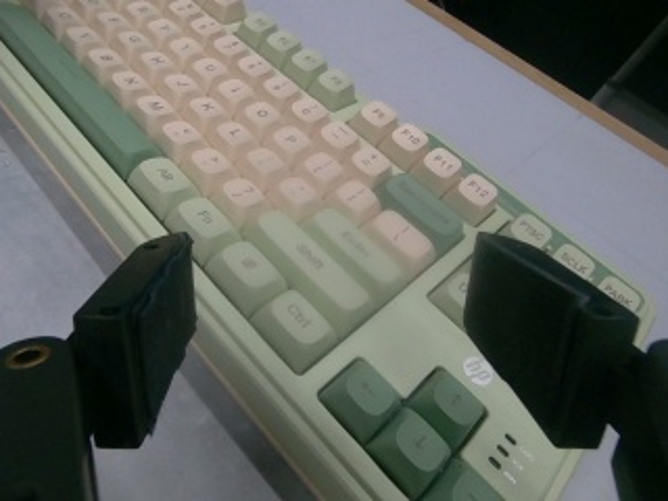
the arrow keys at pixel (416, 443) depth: 12.4 centimeters
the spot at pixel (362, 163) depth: 19.0 centimeters
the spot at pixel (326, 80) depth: 21.8 centimeters
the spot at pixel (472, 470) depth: 12.8 centimeters
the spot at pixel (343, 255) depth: 15.9 centimeters
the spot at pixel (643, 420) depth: 6.8 centimeters
